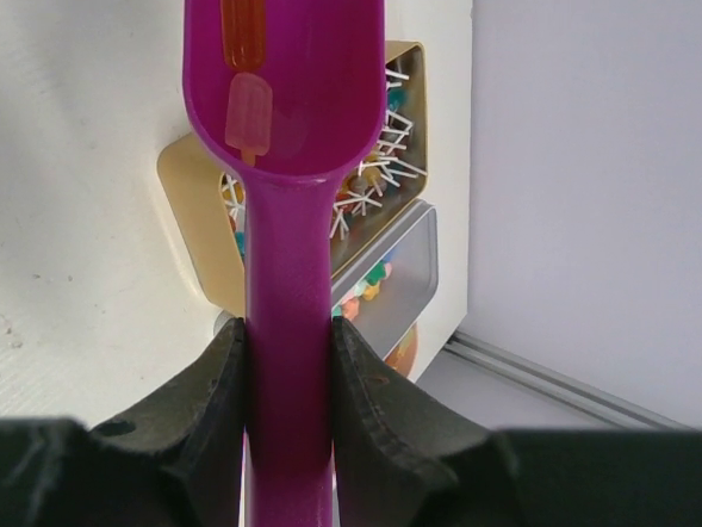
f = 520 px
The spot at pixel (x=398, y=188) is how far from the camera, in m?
0.411
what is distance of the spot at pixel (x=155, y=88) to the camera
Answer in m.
0.250
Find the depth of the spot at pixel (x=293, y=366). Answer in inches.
4.9
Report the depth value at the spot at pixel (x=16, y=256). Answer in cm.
21.7
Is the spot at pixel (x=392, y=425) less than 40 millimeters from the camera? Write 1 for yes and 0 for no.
0
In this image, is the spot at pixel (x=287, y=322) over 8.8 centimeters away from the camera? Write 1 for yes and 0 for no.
1
